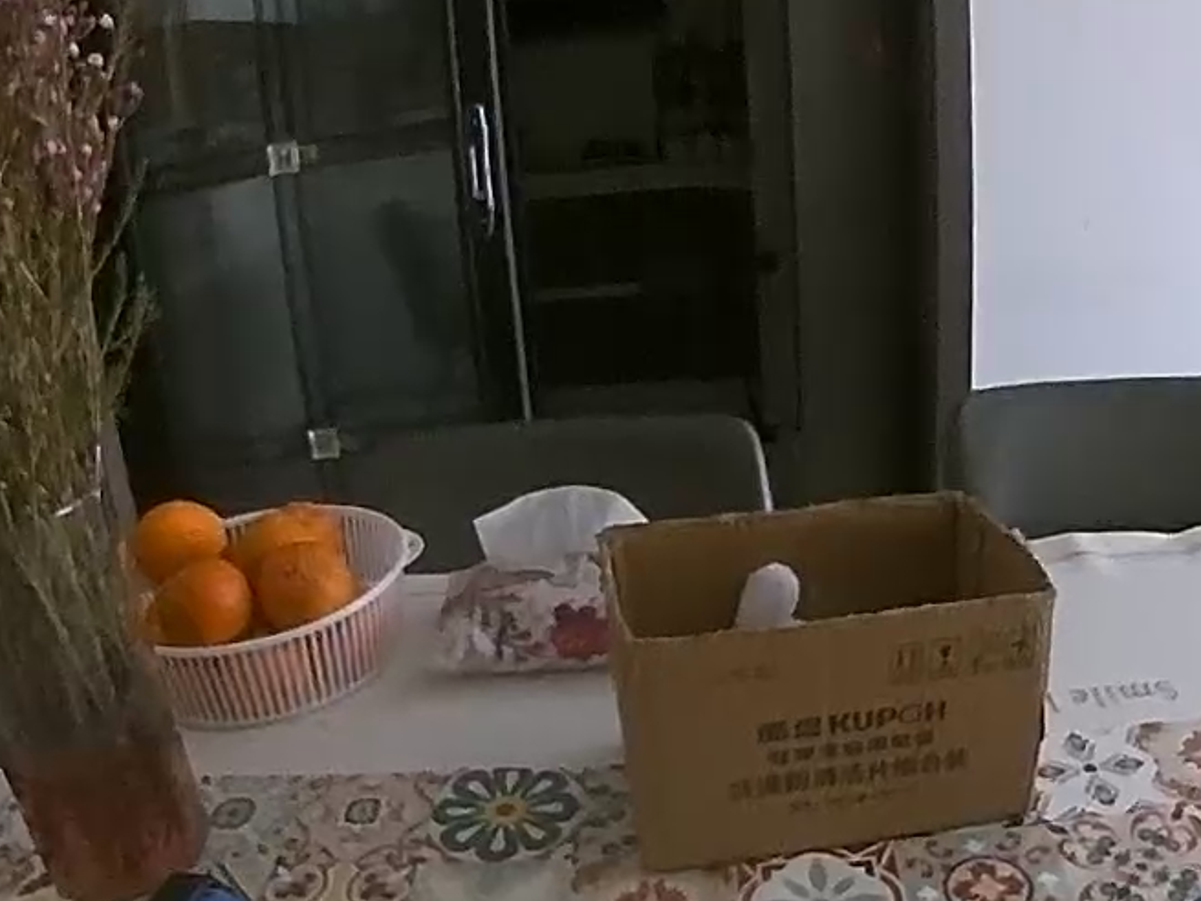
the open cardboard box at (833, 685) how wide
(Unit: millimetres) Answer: 235 mm
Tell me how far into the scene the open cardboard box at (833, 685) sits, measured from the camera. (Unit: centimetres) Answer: 58.4 cm
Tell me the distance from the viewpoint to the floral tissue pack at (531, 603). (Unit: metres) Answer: 0.819 m
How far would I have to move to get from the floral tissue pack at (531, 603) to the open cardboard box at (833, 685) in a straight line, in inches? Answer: 12.1 in
